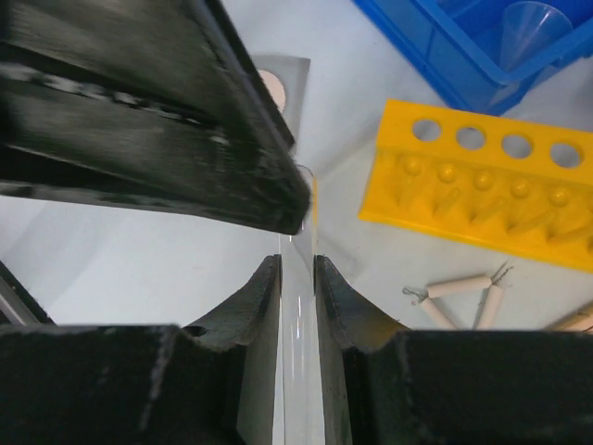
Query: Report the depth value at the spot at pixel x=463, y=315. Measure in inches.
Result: 12.5
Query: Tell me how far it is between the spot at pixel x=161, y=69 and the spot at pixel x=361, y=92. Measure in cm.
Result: 34.6
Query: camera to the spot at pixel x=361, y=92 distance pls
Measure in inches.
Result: 15.3
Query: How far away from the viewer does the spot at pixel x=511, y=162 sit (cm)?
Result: 25.4
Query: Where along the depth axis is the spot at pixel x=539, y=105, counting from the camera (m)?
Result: 0.354
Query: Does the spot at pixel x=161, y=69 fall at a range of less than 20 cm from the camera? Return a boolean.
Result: true
